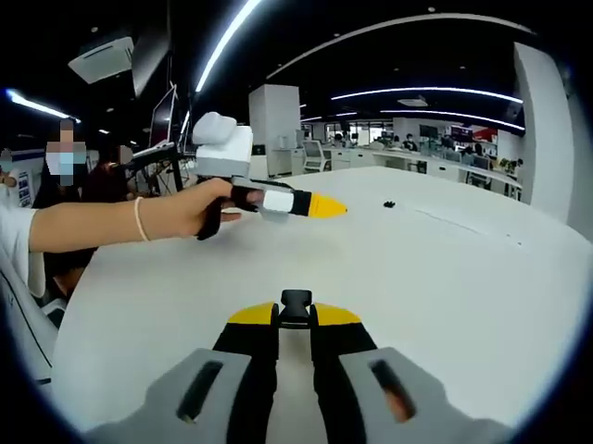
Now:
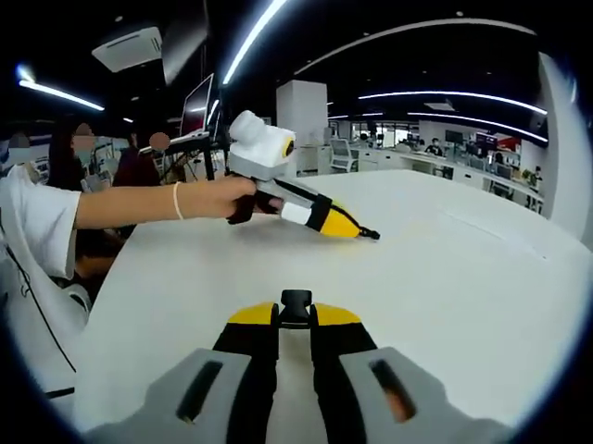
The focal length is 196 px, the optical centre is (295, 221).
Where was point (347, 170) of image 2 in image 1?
[320, 170]
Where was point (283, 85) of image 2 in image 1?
[255, 90]
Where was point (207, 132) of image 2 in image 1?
[171, 143]
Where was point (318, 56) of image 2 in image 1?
[289, 60]
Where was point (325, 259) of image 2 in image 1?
[257, 261]
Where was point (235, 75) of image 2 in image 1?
[207, 82]
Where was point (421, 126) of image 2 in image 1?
[395, 123]
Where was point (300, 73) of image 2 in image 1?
[272, 77]
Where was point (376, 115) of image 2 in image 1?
[350, 114]
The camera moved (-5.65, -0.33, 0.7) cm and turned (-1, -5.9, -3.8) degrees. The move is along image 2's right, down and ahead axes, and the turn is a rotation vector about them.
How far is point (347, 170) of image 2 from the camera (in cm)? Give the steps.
Match in image 1: (320, 170)
Lens distortion: small
Corrected for the turn = (320, 170) rotated by (1, 5.9, 3.8) degrees = (345, 168)
Parallax in x = 345 - 347 = -2 px, too small to triangulate
Estimated depth ~ 300.4 cm
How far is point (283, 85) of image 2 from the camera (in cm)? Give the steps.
Match in image 1: (255, 90)
Lens distortion: too large to triangulate
Estimated depth ~ 429.6 cm
